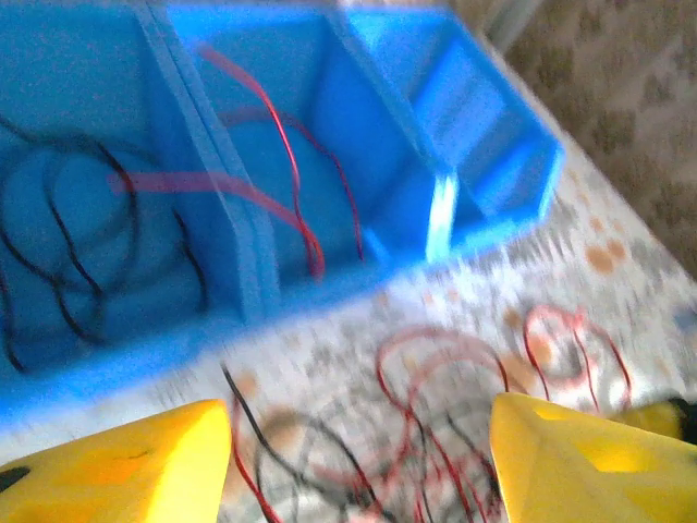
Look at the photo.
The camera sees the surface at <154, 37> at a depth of 0.287 m.
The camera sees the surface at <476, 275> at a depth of 0.428 m.
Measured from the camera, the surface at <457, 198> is 0.473 m away.
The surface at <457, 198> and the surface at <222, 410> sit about 0.421 m from each other.
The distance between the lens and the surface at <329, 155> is 0.427 m.
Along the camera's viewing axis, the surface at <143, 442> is 0.072 m out.
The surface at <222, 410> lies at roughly 0.092 m from the camera.
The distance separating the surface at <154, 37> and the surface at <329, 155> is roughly 0.186 m.
